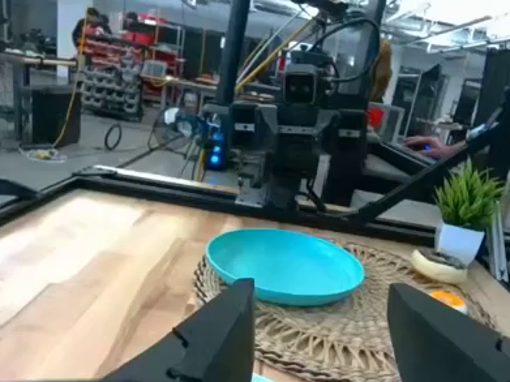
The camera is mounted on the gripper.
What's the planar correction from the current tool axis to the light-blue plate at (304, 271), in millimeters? It's 5 millimeters right and 159 millimeters down.
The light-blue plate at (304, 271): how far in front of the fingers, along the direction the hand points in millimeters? 347 millimeters along the approach axis.
